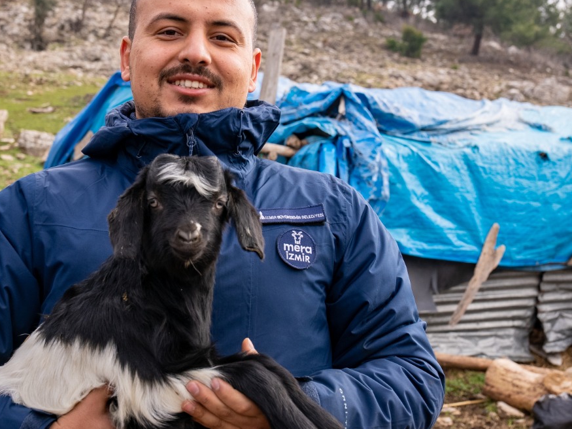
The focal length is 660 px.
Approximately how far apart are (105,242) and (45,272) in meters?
0.19

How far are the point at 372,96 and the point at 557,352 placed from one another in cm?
381

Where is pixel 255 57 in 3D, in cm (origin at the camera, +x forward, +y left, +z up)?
(242, 11, 58)

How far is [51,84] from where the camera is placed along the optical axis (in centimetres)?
1760

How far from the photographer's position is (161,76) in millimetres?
2053

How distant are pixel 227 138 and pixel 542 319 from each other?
702 centimetres

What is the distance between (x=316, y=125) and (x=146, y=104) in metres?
4.91

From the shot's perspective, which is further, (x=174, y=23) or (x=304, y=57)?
(x=304, y=57)

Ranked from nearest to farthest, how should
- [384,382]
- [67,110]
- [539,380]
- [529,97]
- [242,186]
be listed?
[384,382] → [242,186] → [539,380] → [67,110] → [529,97]

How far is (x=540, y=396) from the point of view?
6.37m

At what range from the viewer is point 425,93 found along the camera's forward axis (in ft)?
27.4

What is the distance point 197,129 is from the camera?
2.03 m

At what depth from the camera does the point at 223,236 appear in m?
2.05

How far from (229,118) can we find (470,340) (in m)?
6.64

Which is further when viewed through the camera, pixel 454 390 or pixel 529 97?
pixel 529 97

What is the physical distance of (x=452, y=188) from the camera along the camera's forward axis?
7184mm

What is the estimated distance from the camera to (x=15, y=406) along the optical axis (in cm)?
160

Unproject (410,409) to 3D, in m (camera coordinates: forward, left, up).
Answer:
(1.80, -0.33, -0.52)

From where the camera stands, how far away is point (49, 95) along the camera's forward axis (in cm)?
1616

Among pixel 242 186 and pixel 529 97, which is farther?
pixel 529 97

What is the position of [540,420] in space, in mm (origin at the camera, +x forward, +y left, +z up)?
(5857, -2159, -1755)

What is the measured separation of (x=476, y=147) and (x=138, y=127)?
19.6 ft

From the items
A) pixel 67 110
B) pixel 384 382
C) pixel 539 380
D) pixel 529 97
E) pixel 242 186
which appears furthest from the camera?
pixel 529 97
